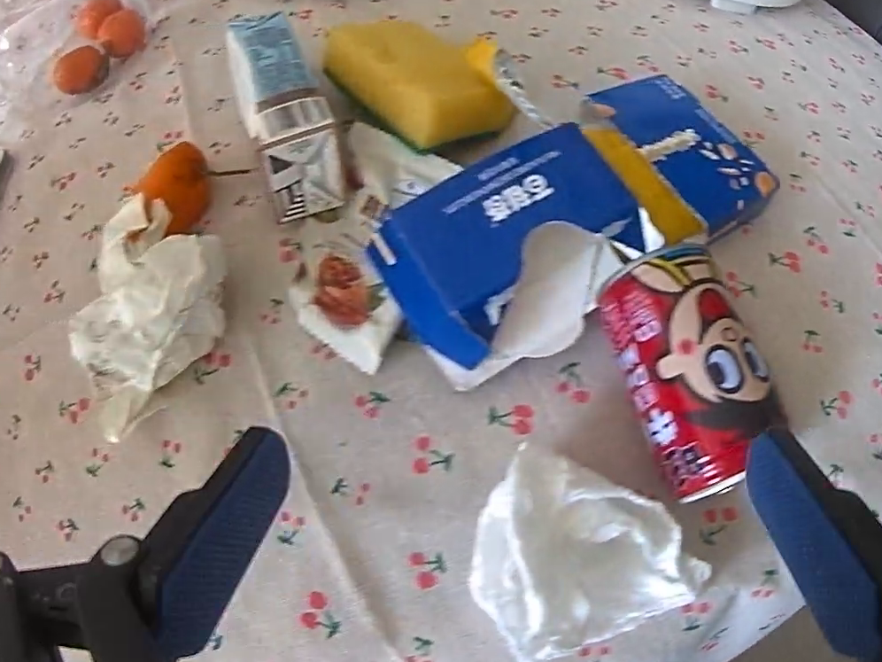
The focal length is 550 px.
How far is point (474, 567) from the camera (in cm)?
16.7
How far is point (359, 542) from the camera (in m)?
0.175
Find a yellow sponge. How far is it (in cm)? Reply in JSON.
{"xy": [413, 80], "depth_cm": 23.6}
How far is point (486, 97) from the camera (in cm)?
24.8
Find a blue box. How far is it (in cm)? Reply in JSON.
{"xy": [448, 248], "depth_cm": 19.8}
